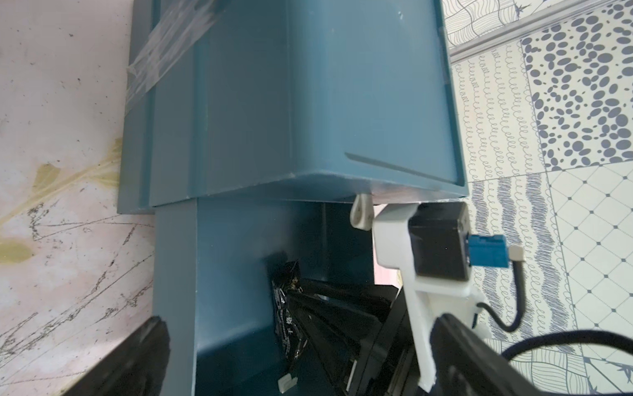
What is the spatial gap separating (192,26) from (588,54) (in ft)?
2.744

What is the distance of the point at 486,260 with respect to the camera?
165mm

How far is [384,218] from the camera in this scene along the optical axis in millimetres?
174

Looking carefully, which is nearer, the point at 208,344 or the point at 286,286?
the point at 208,344

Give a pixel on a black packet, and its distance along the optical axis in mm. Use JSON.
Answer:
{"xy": [284, 324], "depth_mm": 278}

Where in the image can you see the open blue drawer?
[227, 276]

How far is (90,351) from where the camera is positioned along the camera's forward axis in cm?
21.3

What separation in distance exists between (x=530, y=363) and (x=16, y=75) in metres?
0.943

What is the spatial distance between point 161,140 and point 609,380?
0.856 meters

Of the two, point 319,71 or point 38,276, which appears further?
point 38,276

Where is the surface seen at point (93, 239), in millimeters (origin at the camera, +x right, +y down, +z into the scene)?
(-180, 31, 218)

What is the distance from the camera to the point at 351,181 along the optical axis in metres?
0.115

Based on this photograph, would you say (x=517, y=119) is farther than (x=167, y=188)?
Yes

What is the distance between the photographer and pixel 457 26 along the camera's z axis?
2.255 ft

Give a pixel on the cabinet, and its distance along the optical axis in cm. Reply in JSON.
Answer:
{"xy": [317, 82], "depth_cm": 9.9}

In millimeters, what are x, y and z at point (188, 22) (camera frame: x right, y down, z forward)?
(-79, -102, 160)

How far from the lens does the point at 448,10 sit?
630mm

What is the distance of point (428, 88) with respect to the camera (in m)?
0.191

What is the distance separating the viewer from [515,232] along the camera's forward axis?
693mm

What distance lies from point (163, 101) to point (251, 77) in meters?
0.096
